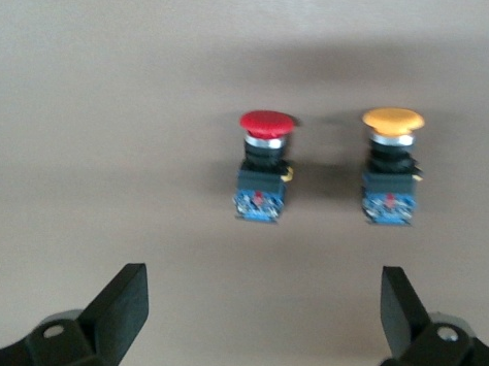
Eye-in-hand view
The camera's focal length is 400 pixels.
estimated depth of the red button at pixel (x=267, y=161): 28.7 centimetres
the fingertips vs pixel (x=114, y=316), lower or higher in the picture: higher
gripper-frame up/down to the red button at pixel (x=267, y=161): 2.4 centimetres up
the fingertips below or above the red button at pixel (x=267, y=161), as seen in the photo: below
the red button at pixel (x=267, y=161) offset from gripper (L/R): 0.7 centimetres to the left
